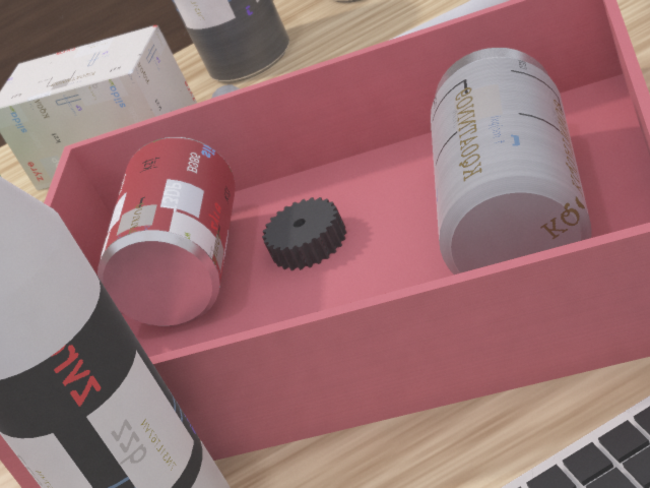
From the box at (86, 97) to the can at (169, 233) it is 0.243 m.
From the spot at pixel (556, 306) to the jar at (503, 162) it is 0.086 m.
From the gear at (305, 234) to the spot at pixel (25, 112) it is 0.297 m.
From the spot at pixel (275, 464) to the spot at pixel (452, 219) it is 0.157 m.
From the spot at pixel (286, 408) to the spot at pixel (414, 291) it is 0.100 m.
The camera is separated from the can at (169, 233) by 0.702 m.
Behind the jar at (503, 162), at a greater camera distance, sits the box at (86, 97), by 0.285 m.
